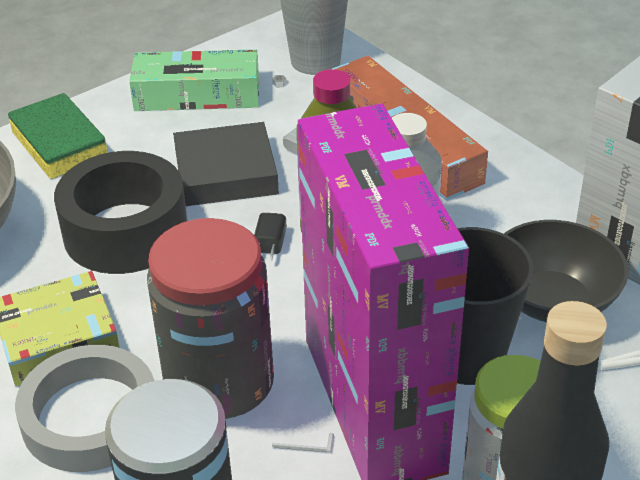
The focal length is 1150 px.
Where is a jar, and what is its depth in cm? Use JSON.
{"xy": [213, 311], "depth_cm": 76.9}
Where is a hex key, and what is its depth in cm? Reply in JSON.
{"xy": [307, 448], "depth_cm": 82.2}
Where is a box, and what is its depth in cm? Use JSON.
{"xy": [53, 322], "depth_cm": 88.7}
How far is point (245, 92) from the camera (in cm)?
113.5
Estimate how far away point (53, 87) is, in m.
2.455
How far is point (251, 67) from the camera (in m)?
1.137
